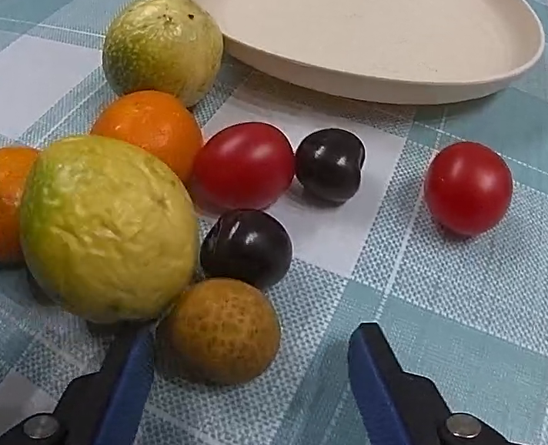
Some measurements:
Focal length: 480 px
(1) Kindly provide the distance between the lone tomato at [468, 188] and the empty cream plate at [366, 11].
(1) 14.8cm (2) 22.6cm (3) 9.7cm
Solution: 1
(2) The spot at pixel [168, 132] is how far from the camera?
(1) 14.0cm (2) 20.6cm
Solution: 1
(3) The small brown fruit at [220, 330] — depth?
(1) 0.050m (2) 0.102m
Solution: 2
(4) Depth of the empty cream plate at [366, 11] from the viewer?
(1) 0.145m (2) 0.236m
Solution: 2
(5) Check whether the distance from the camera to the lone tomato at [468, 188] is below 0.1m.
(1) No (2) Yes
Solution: 1
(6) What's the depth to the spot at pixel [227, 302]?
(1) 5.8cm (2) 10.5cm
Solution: 2
